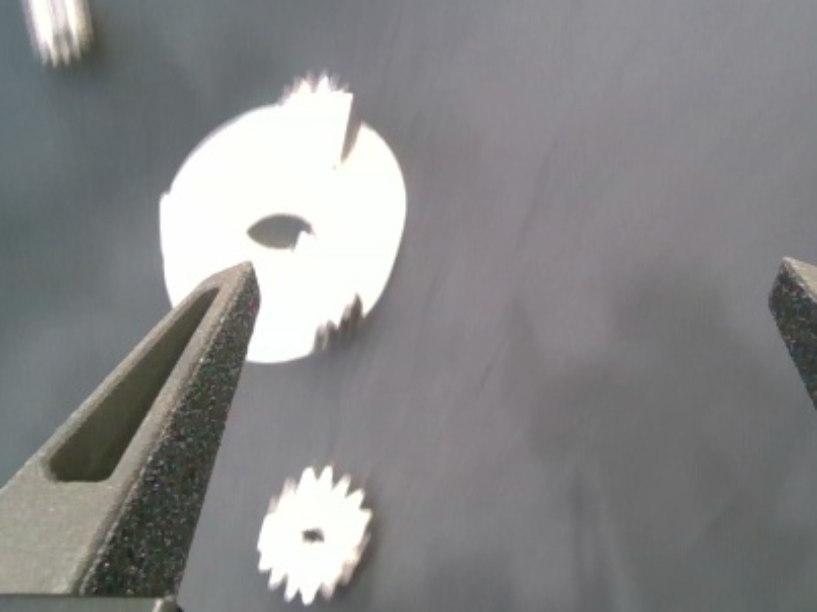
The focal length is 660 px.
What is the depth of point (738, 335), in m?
0.347
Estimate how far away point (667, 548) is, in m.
0.317
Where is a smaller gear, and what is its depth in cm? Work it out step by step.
Pixel: (313, 540)
Edge pixels: (267, 518), (362, 553)
Size in pixels = √((362 - 267)² + (553 - 518)²) = 101 px
Physical size ≈ 4.8 cm
Depth = focal length × physical size / size in pixels = 660 × 4.8 / 101 = 31.4 cm
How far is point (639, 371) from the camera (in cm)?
34.3
